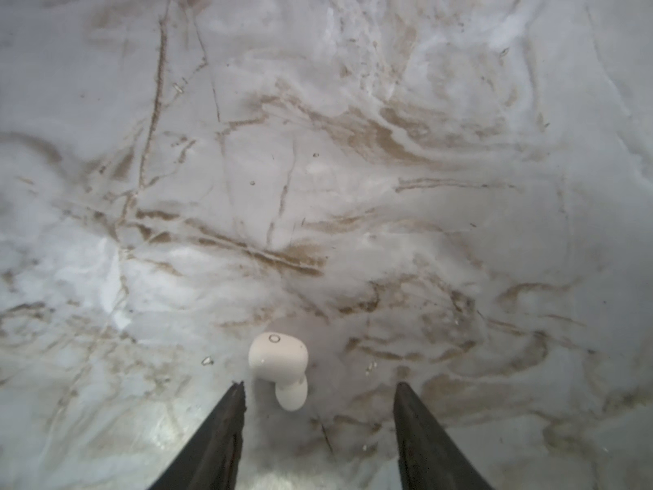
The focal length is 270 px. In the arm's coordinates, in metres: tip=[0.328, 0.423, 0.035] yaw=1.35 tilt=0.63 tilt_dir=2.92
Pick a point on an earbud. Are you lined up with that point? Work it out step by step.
Earbud: at (278, 356)
Where the gripper would land, going straight down: (317, 385)
Gap right in the picture: about -0.014 m
Gap up in the picture: about 0.013 m
Picture right, in the arm's axes = (cos(yaw), sin(yaw)) = (cos(1.35), sin(1.35)) = (0.219, 0.976)
Picture up, in the arm's axes = (-sin(yaw), cos(yaw)) = (-0.976, 0.219)
Move = gap right * picture right + gap up * picture up = -0.014 * (0.219, 0.976) + 0.013 * (-0.976, 0.219) = (-0.016, -0.011) m
New position = tip + move = (0.328, 0.423) + (-0.016, -0.011) = (0.312, 0.412) m
Length of the move = sqrt((-0.016)^2 + (-0.011)^2) = 0.019 m
Lined up (within 0.02 m)? 0.019 < 0.02, so yes
